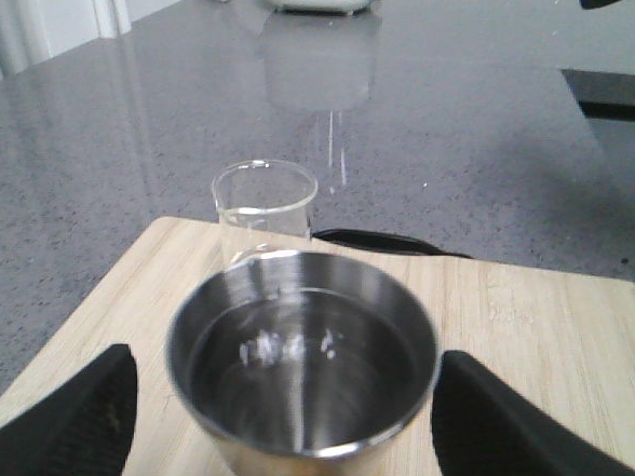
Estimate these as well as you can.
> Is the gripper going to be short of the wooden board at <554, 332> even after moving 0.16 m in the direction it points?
nope
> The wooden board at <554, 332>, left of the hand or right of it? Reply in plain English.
I'm going with right.
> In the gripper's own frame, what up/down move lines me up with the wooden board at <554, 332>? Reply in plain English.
Move 0.061 m down.
